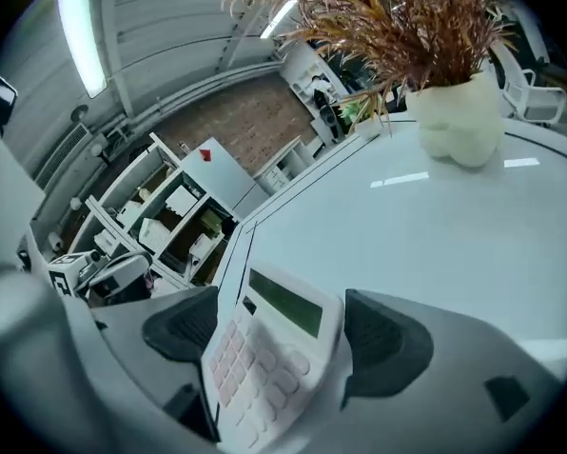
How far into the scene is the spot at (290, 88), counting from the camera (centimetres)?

~291.3 centimetres

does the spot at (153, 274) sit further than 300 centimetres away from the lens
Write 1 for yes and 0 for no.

0

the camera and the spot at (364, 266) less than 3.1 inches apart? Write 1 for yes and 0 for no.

0

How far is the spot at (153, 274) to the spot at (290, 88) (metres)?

~4.900 metres

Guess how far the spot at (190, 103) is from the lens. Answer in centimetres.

~174.1 centimetres

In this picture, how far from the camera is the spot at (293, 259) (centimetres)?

~18.5 centimetres

